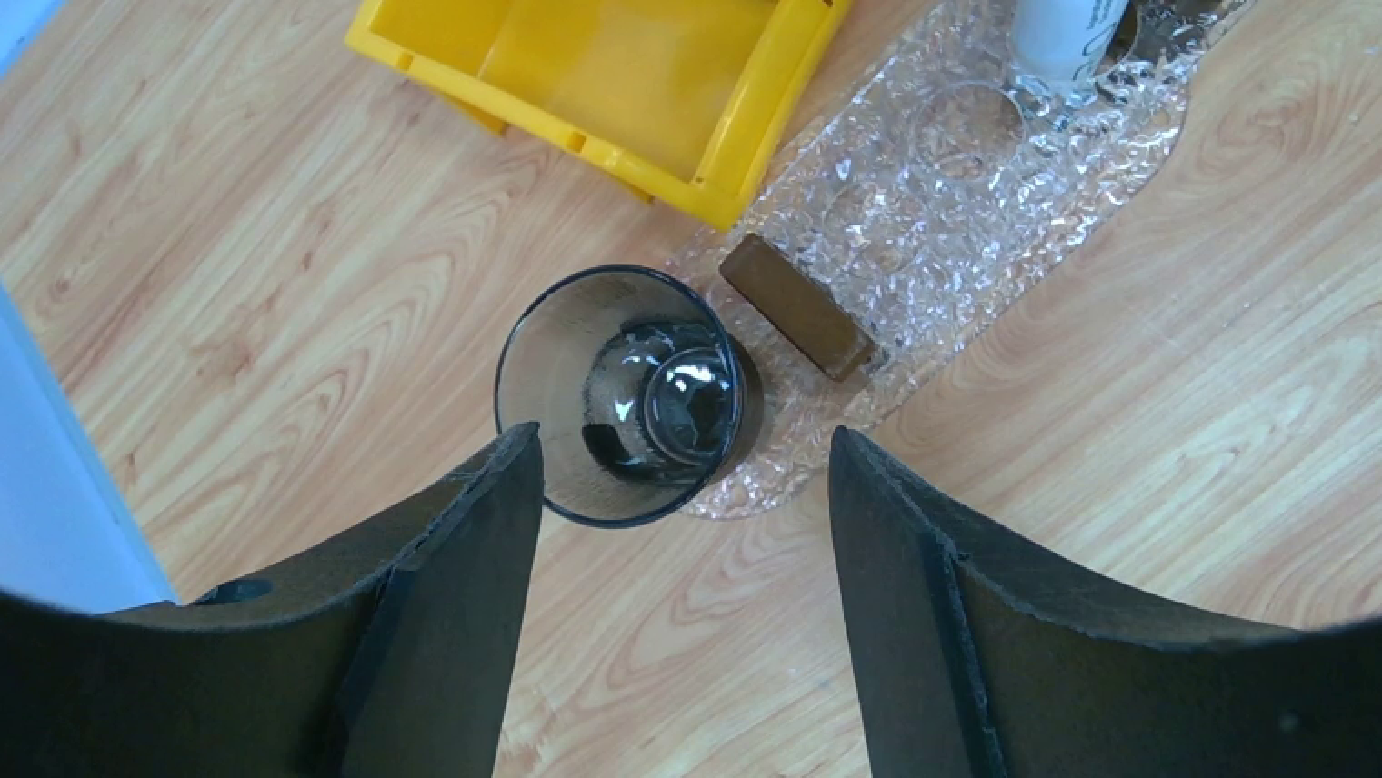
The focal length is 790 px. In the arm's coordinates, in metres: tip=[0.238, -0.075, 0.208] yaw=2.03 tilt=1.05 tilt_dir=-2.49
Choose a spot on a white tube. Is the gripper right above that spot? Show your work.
White tube: at (1059, 6)
Where the gripper would land: (831, 449)
Error right in the image ≈ 0.082 m
Error up in the image ≈ 0.127 m
Image right, in the arm's axes = (cos(yaw), sin(yaw)) = (cos(2.03), sin(2.03)) = (-0.443, 0.896)
Image up, in the arm's axes = (-sin(yaw), cos(yaw)) = (-0.896, -0.443)
Move = error right × image right + error up × image up = 0.082 × (-0.443, 0.896) + 0.127 × (-0.896, -0.443) = (-0.150, 0.017) m
Goal = tip + move = (0.238, -0.075) + (-0.150, 0.017) = (0.088, -0.058) m
Length of the move = √((-0.150)² + 0.017²) = 0.151 m
Lined up (within 0.02 m)? 0.151 ≥ 0.02, so no
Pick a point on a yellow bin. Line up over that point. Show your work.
Yellow bin: at (620, 28)
Where the gripper would land: (831, 449)
Error right in the image ≈ -0.098 m
Error up in the image ≈ 0.203 m
Image right, in the arm's axes = (cos(yaw), sin(yaw)) = (cos(2.03), sin(2.03)) = (-0.443, 0.896)
Image up, in the arm's axes = (-sin(yaw), cos(yaw)) = (-0.896, -0.443)
Move = error right × image right + error up × image up = -0.098 × (-0.443, 0.896) + 0.203 × (-0.896, -0.443) = (-0.138, -0.178) m
Goal = tip + move = (0.238, -0.075) + (-0.138, -0.178) = (0.100, -0.253) m
Length of the move = √((-0.138)² + (-0.178)²) = 0.225 m
Lined up before the move (within 0.02 m)? 0.225 ≥ 0.02, so no
